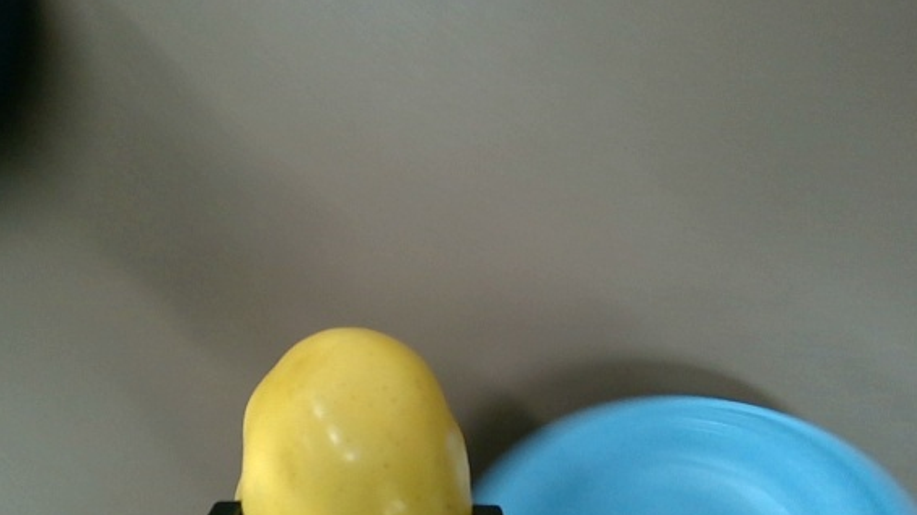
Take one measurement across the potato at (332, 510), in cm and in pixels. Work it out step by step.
Real size ≈ 5.3 cm
Endpoints: (243, 510), (470, 510)
Size in the image = 470 − 243 = 227 px
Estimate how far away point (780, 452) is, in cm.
25.9
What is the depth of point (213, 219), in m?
0.294
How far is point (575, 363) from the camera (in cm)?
27.9
